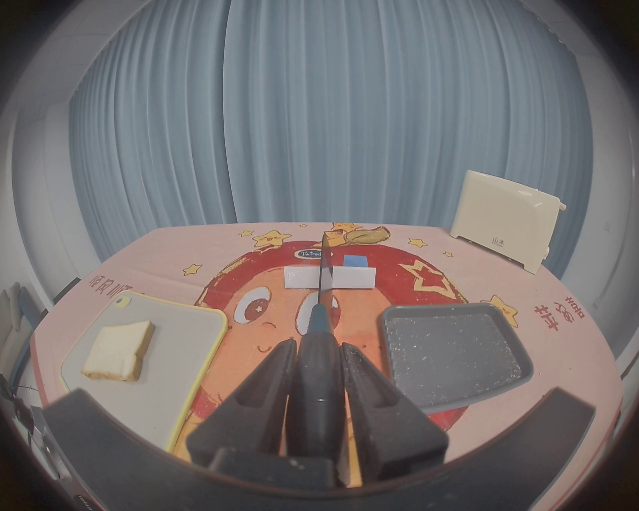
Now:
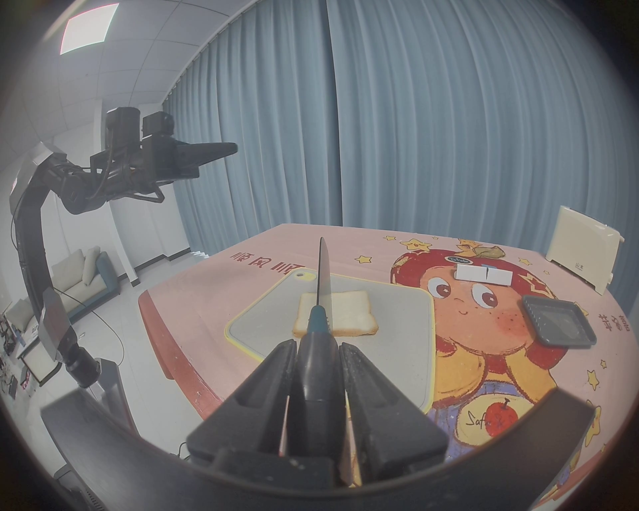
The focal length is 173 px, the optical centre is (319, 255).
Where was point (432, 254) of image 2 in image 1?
[281, 250]
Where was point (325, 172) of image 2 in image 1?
[212, 162]
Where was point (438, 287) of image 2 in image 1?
[251, 305]
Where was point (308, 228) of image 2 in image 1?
[169, 233]
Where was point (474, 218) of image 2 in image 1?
[375, 196]
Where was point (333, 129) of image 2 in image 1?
[220, 113]
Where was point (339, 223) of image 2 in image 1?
[233, 217]
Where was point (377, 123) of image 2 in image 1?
[264, 102]
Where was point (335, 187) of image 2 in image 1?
[224, 177]
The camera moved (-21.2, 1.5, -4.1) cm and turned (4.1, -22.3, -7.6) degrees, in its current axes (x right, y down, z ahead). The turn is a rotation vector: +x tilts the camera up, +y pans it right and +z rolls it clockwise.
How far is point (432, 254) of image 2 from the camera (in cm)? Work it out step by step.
In image 1: (281, 250)
Lens distortion: too large to triangulate
Depth by eye ≈ 36.3 cm
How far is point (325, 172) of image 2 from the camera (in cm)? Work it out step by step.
In image 1: (212, 162)
Lens distortion: too large to triangulate
Depth by eye ≈ 103.0 cm
